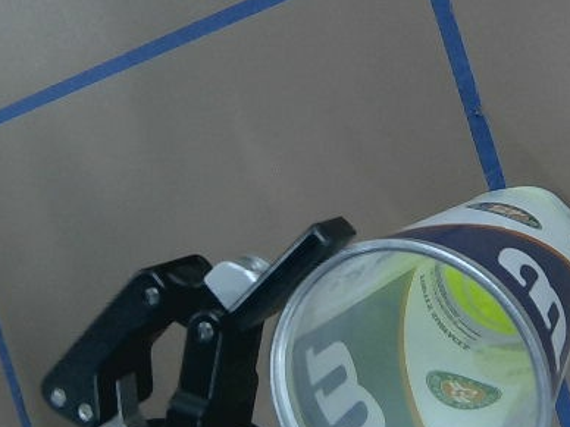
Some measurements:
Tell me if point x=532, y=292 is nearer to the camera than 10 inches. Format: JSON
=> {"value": true}
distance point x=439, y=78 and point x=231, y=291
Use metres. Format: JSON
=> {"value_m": 0.218}
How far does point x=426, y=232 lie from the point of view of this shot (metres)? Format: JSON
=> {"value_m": 0.170}
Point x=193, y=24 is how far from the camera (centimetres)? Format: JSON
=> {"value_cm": 42.2}
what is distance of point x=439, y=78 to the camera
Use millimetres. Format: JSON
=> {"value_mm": 362}
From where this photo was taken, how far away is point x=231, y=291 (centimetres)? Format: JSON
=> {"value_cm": 19.4}
